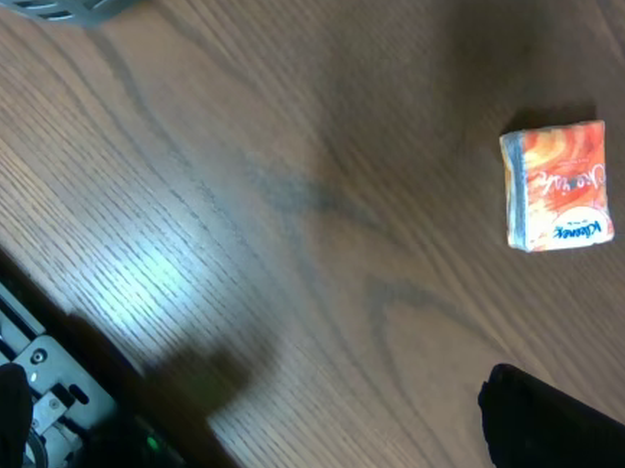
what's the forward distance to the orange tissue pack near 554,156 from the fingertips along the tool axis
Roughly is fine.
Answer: 19 centimetres
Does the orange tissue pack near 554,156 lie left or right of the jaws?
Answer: Right
